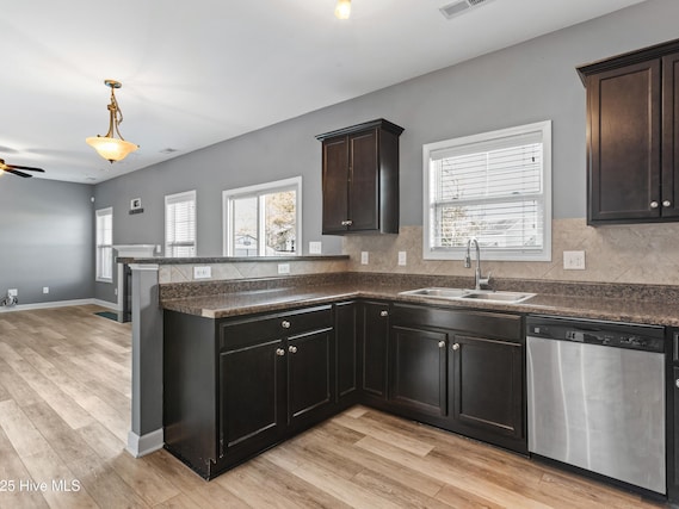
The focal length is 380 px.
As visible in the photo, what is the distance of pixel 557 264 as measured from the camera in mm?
2674

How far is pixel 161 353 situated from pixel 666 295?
313 centimetres

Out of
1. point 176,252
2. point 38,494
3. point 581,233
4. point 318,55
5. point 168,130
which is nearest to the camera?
point 38,494

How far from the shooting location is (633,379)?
1847mm

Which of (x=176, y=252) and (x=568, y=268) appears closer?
(x=568, y=268)

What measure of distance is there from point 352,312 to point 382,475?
1.15 meters

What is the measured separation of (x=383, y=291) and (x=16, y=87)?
3966 mm

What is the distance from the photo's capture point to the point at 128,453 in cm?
237

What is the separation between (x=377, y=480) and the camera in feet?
6.73

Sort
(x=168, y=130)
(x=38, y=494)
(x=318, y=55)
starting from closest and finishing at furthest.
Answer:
(x=38, y=494), (x=318, y=55), (x=168, y=130)

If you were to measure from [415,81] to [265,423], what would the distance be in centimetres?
307

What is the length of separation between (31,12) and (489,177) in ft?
11.3

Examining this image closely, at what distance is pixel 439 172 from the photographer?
3321 mm

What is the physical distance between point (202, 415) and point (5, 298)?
805cm

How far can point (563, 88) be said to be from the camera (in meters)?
2.66

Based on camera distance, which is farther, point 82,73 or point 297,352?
point 82,73

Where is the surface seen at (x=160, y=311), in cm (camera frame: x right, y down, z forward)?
(-111, 36, 240)

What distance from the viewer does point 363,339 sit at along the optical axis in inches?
116

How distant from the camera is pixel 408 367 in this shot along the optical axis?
271 cm

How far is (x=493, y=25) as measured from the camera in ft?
8.75

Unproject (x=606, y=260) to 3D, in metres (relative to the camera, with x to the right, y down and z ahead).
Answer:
(1.78, 0.04, 2.46)

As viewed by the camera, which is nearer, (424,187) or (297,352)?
(297,352)

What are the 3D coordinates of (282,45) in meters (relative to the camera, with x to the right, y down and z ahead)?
(-0.44, -1.62, 2.96)
